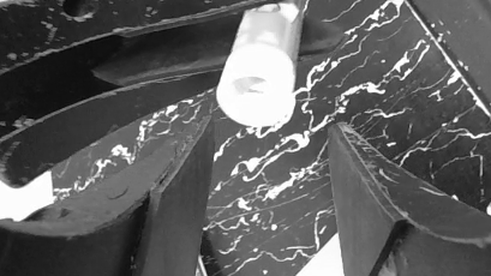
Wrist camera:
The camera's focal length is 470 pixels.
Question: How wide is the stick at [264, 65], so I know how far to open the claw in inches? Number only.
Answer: 0.7

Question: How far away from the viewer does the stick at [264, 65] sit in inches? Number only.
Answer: 4.8

